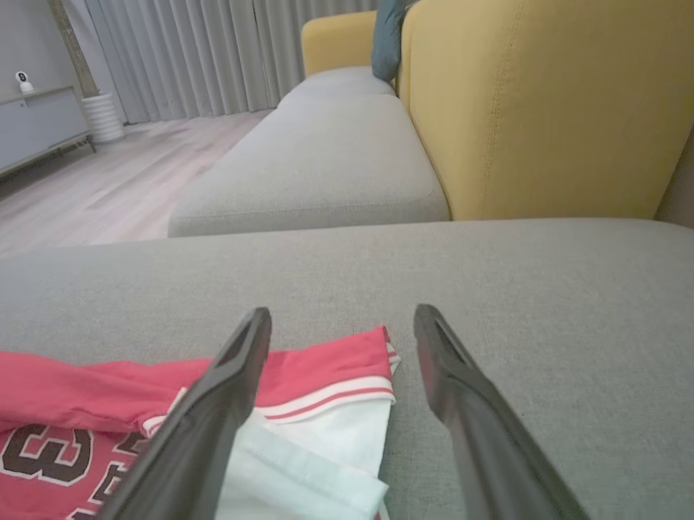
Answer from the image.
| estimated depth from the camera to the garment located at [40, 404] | 232 mm |
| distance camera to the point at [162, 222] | 1528 mm |
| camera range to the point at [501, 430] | 66 mm |
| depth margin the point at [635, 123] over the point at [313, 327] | 194 mm |
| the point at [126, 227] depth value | 1532 mm |
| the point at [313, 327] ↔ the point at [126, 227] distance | 1551 mm |
